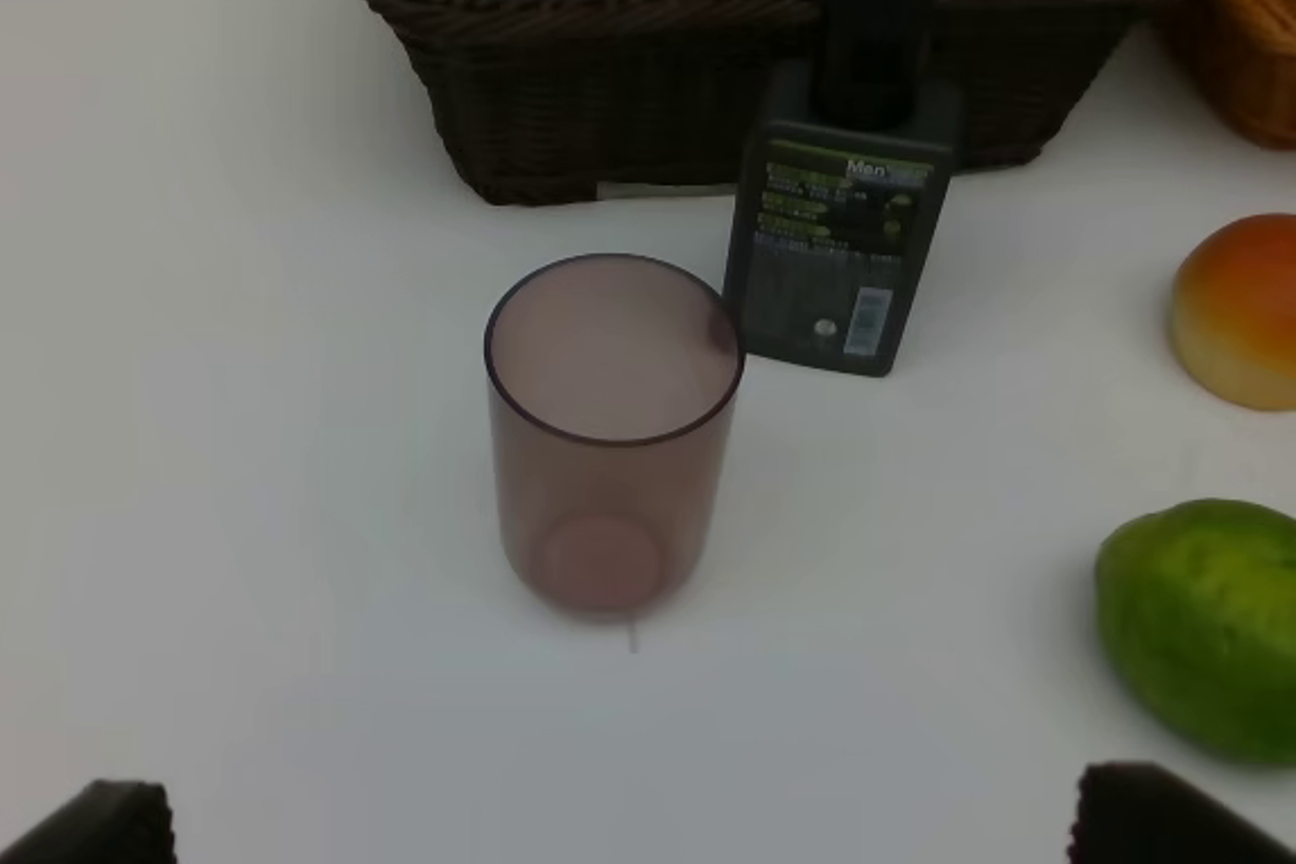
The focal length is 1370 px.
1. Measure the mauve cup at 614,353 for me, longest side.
About 106 millimeters.
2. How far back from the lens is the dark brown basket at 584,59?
Roughly 464 millimeters from the viewpoint.
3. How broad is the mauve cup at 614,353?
Just about 61 millimeters.
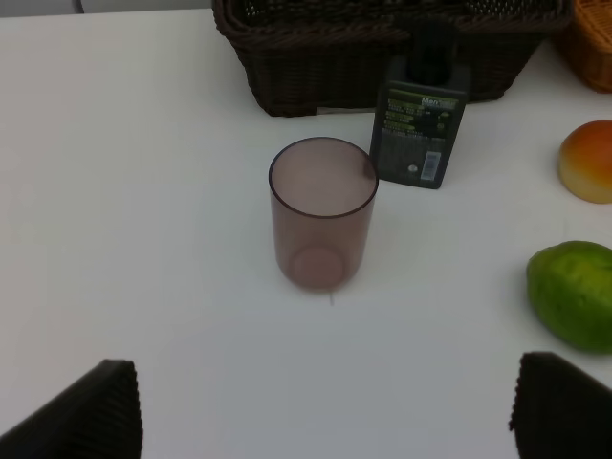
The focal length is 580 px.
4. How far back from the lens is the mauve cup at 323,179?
Roughly 390 millimeters from the viewpoint.
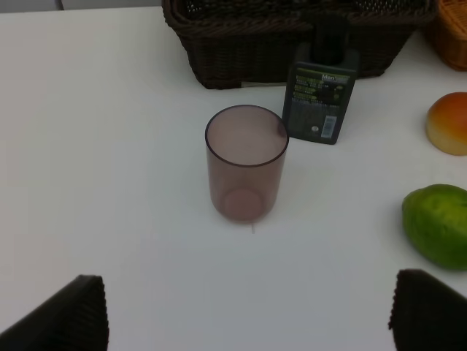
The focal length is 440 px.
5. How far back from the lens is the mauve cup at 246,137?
Roughly 389 millimeters from the viewpoint.
